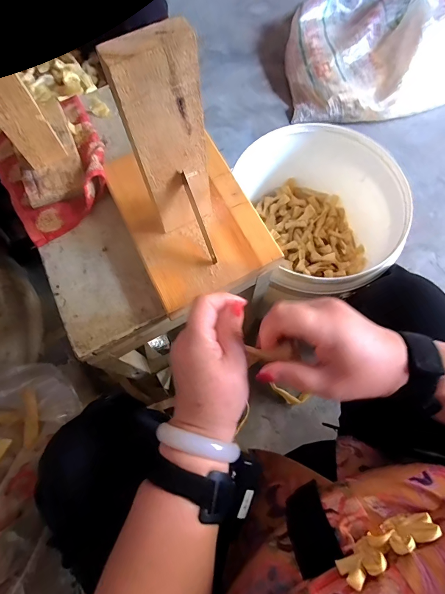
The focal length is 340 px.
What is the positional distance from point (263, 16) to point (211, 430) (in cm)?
144.6

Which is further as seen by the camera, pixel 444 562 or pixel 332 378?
pixel 332 378

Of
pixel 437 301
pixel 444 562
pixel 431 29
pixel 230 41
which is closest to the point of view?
pixel 444 562

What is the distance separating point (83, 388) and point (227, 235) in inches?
21.11

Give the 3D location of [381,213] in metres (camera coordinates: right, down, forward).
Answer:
(0.293, -0.153, 0.621)

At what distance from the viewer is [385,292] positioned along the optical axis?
0.422m

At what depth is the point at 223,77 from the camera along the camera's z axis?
1.128 meters

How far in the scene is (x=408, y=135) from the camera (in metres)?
1.009

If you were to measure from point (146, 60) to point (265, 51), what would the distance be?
3.810 ft

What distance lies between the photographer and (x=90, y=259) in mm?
398

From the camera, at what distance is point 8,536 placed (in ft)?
1.297

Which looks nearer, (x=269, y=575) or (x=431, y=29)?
(x=269, y=575)

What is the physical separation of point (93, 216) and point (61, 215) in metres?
0.039

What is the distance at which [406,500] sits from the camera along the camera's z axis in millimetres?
248

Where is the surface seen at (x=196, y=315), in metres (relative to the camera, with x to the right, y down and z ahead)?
(-0.022, 0.016, 0.280)

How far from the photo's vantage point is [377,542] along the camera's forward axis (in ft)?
0.648

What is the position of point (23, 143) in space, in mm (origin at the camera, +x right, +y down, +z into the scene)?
(-225, -173, 381)

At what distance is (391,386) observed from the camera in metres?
0.256

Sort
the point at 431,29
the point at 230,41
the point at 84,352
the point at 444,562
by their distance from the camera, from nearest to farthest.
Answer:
the point at 444,562 < the point at 84,352 < the point at 431,29 < the point at 230,41

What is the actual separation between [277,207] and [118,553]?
62.7 cm

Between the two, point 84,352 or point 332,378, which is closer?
point 332,378

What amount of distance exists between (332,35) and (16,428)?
1.333 meters

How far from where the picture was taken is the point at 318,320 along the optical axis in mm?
252
